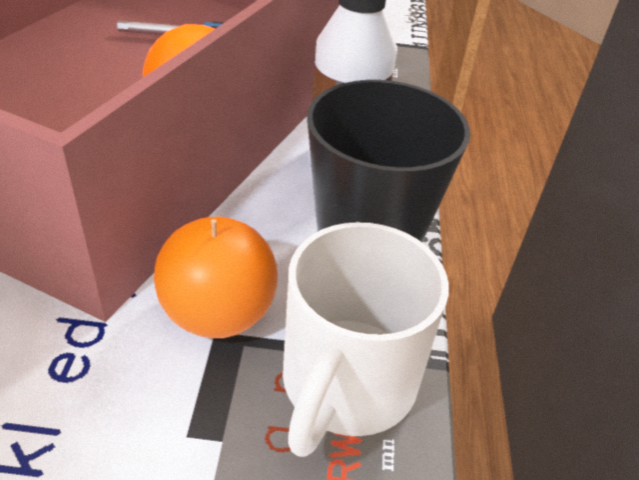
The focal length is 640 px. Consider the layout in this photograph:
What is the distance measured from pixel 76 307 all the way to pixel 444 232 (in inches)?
61.16

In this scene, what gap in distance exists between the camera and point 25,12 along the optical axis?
594mm

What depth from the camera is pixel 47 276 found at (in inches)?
14.08

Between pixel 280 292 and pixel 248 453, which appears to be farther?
pixel 280 292

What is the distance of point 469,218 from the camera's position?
1888mm

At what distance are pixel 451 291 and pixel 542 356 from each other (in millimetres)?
468

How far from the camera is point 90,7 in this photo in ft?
2.101

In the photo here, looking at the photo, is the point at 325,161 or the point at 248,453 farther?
the point at 325,161

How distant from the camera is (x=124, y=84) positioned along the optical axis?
539mm

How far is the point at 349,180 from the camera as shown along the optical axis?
332 millimetres

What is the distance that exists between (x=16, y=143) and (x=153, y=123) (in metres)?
0.069

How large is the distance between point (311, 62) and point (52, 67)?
0.758 ft

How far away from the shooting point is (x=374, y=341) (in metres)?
0.267

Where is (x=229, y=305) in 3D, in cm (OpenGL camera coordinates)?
(-4.6, -3.3, -32.1)

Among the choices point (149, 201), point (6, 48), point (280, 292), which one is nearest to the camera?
point (149, 201)

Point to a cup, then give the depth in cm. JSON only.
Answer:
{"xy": [382, 139], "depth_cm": 40.3}

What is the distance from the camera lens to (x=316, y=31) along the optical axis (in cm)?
48.4

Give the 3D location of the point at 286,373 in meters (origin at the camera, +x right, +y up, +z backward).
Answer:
(-0.017, -0.069, -0.328)
